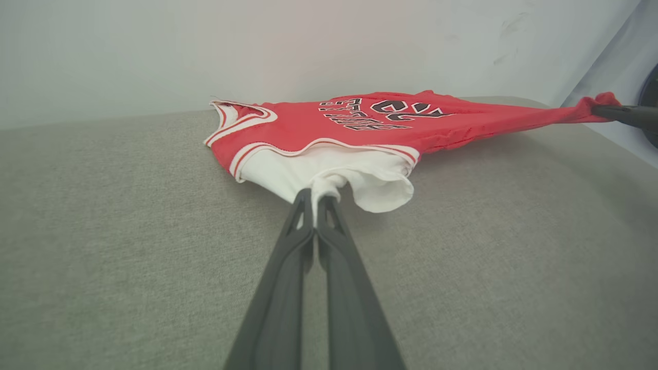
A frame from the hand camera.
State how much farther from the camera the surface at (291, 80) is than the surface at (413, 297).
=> Roughly 0.360 m.
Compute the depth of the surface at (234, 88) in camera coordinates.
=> Looks like 0.500 m.
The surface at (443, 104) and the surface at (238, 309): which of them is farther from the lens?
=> It would be the surface at (443, 104).
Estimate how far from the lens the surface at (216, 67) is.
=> Its depth is about 0.463 m.
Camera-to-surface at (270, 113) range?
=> It's 0.323 m away.
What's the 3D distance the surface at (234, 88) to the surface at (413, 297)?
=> It comes to 0.485 m.
